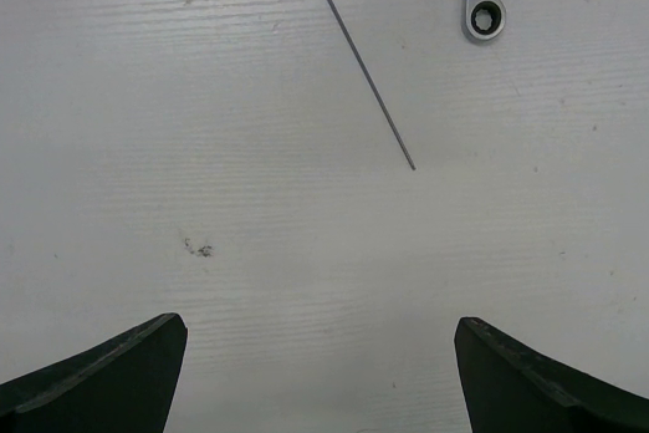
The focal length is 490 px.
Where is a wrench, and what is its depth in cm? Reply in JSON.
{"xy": [484, 10], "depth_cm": 25.4}
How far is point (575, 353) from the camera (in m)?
0.31
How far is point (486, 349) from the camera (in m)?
0.12
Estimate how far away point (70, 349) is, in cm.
29.0
